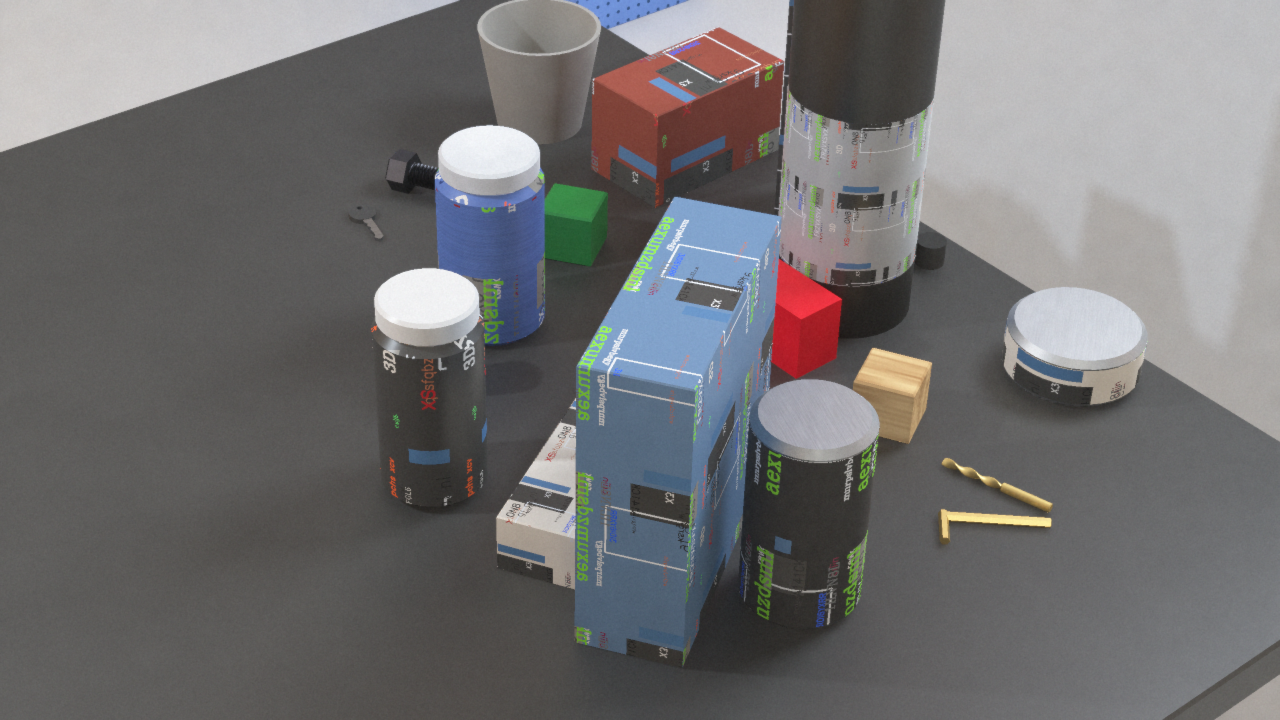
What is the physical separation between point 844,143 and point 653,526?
12.44 inches

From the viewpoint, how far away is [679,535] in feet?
3.47

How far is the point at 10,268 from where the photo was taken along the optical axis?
1.39 meters

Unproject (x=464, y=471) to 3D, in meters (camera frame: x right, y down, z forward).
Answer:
(-0.098, 0.062, 1.193)

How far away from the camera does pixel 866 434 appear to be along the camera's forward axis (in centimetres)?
107.4

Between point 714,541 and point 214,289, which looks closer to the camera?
point 714,541

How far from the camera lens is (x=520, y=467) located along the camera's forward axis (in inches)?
48.75

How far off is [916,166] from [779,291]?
0.367 feet

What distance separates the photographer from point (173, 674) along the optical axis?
43.22 inches

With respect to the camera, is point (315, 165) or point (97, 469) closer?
point (97, 469)

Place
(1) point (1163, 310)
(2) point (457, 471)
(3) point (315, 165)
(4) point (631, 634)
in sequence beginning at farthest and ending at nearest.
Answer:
1. (1) point (1163, 310)
2. (3) point (315, 165)
3. (2) point (457, 471)
4. (4) point (631, 634)

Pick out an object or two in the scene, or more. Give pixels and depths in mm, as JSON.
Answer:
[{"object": "jar", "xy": [430, 387], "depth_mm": 1150}, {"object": "hex key", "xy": [986, 519], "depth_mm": 1204}]

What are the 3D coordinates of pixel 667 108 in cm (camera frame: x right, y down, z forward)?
(1.8, -16.8, 143.0)

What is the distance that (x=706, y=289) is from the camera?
106.9 cm

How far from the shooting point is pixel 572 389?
4.262 feet

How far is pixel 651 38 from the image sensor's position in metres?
3.10

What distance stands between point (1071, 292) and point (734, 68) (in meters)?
0.29

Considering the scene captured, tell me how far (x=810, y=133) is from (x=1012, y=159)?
2.166 ft
